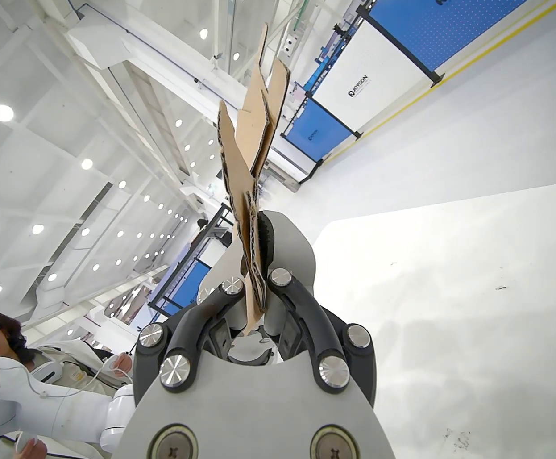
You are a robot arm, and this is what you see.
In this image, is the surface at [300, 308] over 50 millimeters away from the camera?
Yes.

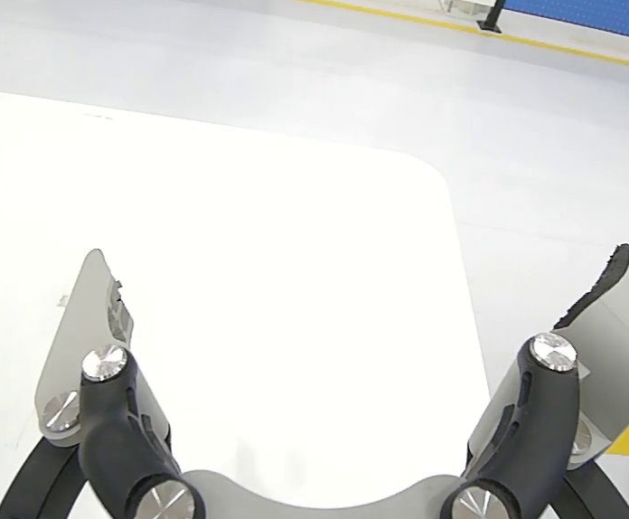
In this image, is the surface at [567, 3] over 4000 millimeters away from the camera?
No.

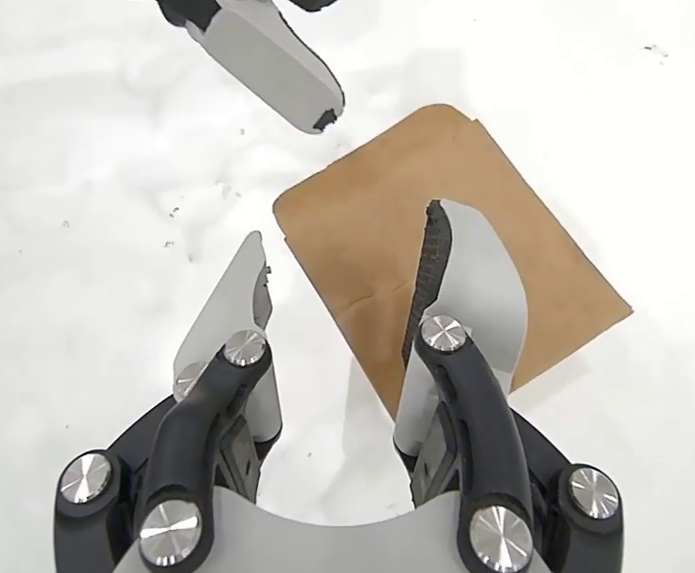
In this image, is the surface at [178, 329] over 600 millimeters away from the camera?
No.

